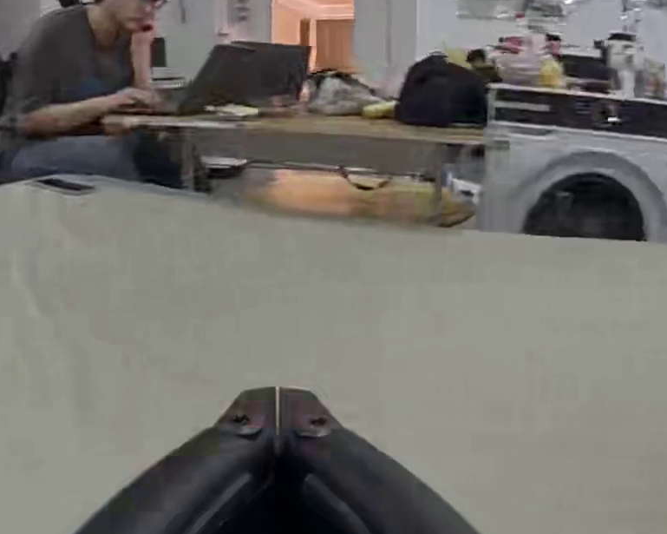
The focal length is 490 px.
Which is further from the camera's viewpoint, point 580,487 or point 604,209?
point 604,209

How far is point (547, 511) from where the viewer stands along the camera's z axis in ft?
0.994

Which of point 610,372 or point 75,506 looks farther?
point 610,372

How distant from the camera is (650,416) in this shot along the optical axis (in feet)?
1.270

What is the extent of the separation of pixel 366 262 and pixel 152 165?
3.019 ft

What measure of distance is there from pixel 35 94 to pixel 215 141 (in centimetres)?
57.3

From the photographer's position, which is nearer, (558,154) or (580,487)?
(580,487)

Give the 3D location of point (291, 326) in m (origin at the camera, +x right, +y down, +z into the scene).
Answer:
(-0.045, 0.066, 0.548)

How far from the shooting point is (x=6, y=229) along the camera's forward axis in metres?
0.737

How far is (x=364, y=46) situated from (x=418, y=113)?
17.006 ft

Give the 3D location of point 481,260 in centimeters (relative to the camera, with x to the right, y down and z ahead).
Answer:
(23.8, -0.6, 77.7)

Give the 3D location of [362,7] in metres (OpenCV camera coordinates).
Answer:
(0.435, -3.226, 5.609)

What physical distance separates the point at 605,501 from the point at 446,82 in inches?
41.71

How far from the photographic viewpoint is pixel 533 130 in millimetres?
1160

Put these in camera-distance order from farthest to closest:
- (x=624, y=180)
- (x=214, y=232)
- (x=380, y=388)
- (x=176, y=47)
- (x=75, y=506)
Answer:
1. (x=176, y=47)
2. (x=624, y=180)
3. (x=214, y=232)
4. (x=380, y=388)
5. (x=75, y=506)

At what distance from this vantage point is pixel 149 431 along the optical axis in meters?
0.360

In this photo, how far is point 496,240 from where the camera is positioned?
34.75 inches

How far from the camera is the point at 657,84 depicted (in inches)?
44.80

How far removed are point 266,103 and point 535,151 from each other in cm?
78.2

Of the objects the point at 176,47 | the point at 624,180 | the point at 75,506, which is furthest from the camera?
the point at 176,47

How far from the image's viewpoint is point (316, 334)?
53.2 centimetres

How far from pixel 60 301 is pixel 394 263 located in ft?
1.552

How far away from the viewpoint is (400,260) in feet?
2.494
